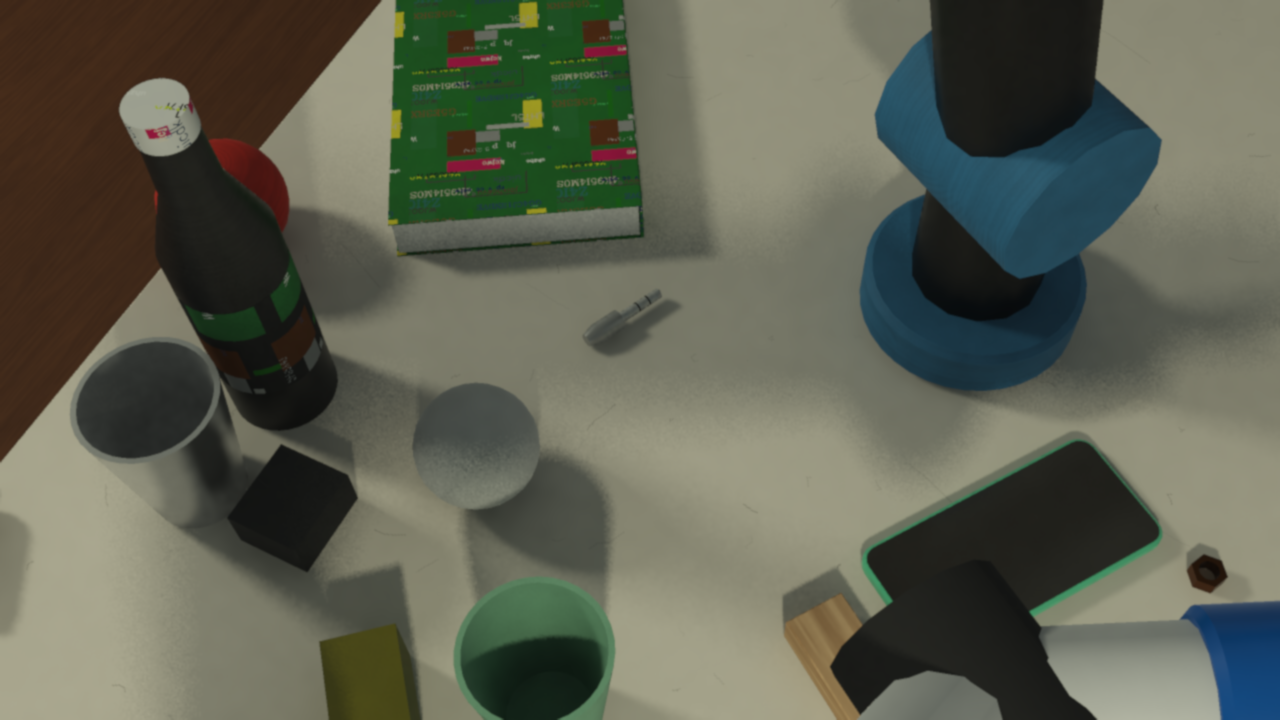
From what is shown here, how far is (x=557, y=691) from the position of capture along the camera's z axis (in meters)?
0.683

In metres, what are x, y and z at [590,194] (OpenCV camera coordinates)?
(-0.030, -0.099, 0.821)

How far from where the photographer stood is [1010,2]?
1.784 ft

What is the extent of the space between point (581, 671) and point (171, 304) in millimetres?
347

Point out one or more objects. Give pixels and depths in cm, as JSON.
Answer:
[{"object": "bottle", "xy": [229, 267], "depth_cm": 65.6}, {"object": "phone", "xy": [1027, 531], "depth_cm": 71.8}]

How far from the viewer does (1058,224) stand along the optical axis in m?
0.664

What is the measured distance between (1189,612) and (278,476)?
1.524 ft

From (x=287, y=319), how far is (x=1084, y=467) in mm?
427

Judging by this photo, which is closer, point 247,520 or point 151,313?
point 247,520

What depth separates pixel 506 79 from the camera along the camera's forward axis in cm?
87.5

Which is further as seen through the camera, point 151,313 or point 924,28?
point 924,28

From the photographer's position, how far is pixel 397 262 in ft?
2.747

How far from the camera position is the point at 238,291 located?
668 mm

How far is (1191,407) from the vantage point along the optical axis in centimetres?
76.5

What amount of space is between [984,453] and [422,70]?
42.4 centimetres

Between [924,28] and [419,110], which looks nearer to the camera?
[419,110]

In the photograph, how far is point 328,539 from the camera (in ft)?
2.412

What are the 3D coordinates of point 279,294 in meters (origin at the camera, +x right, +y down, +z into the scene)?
(-0.181, -0.033, 0.691)
